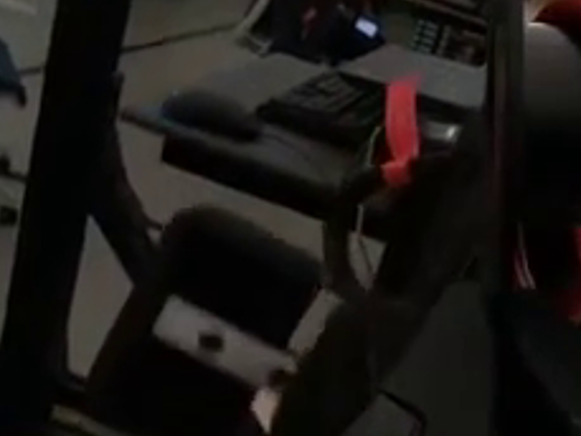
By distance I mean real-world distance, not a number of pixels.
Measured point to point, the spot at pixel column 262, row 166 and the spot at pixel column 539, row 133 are 34 inches apart.
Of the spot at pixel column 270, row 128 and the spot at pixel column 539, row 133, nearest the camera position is the spot at pixel column 539, row 133.
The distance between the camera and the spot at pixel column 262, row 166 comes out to 39 inches.
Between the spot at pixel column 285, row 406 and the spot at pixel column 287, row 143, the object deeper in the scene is the spot at pixel column 287, row 143.
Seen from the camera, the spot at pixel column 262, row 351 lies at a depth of 9 inches.
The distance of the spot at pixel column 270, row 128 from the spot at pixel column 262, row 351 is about 35 inches.
